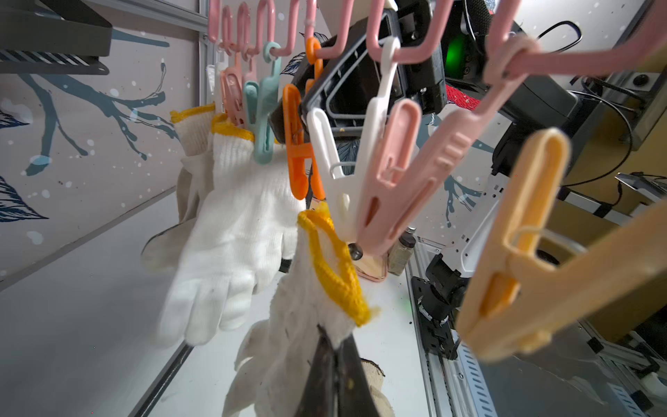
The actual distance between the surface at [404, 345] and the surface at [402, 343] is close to 0.6 cm.
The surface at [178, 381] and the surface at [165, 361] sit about 3.5 cm from each other.
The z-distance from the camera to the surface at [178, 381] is 33.3 cm.
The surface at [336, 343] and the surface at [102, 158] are 69.0 cm apart.
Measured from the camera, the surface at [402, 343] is 48.1 cm away.
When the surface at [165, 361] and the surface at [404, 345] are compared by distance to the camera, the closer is the surface at [165, 361].
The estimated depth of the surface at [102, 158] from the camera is 52.0 cm.
